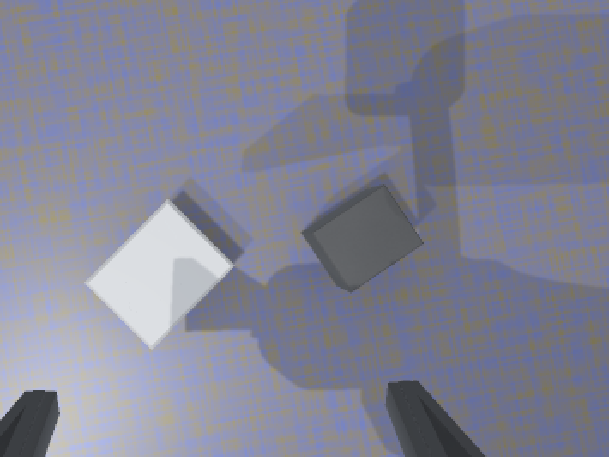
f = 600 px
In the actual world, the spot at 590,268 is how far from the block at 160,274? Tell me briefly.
0.178 metres

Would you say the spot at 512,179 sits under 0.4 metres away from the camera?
Yes

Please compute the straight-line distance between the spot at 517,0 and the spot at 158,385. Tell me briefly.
0.219 metres

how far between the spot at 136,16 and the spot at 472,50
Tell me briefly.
Roughly 0.141 metres.

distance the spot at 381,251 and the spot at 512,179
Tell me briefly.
Best guess: 0.075 metres.

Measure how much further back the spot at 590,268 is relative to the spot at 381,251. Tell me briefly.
The spot at 590,268 is farther by 0.042 metres.

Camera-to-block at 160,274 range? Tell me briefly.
It's 0.221 metres away.

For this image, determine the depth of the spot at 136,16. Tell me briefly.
About 0.238 metres from the camera.

